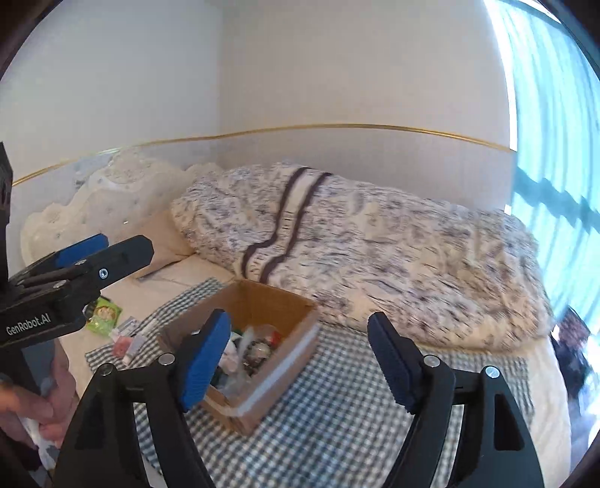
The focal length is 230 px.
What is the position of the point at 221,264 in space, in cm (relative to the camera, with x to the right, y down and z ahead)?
(-30.2, 4.6, 86.6)

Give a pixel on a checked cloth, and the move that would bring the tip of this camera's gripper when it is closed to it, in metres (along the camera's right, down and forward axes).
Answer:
(338, 413), offset (0.074, 0.276, 0.237)

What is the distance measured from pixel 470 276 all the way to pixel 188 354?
70.7cm

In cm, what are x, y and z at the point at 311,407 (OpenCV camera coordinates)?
(2.3, 30.6, 38.3)

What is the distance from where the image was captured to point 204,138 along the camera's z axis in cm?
156.9

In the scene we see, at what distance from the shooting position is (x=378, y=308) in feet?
1.82

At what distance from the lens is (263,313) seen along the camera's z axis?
572 mm

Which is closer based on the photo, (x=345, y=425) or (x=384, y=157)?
(x=345, y=425)

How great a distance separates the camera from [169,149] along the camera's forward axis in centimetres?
133.4

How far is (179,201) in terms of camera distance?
1005 millimetres

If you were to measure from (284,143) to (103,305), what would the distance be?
135.8 centimetres

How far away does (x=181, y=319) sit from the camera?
42.6cm

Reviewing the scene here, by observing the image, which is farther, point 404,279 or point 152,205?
point 152,205

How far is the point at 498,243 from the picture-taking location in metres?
0.53

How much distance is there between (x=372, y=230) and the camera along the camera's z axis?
0.81 metres

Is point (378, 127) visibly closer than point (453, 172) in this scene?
No

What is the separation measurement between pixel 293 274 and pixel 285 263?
0.09 m

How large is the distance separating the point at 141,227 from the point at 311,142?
3.620 ft
